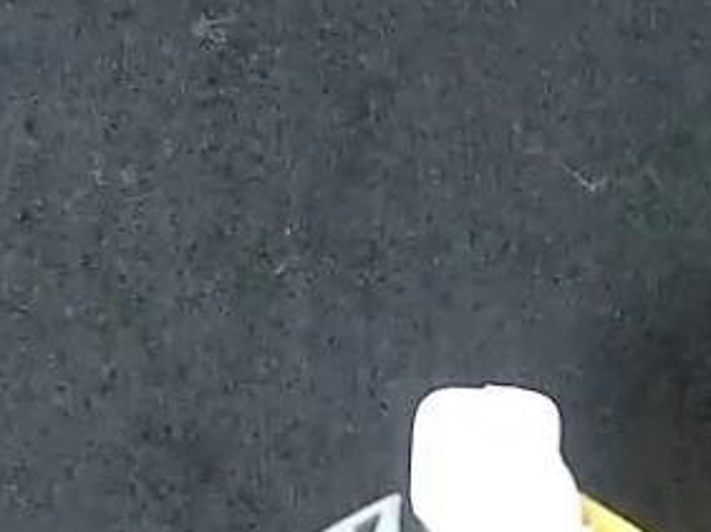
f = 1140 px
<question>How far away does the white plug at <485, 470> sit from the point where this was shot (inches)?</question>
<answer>4.8</answer>
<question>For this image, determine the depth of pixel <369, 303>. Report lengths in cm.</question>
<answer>19.2</answer>
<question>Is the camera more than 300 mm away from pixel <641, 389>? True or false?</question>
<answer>false</answer>
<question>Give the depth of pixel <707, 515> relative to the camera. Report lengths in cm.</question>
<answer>17.9</answer>
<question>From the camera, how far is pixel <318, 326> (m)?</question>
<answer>0.191</answer>
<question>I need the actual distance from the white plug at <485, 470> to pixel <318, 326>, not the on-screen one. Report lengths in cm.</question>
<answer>7.4</answer>
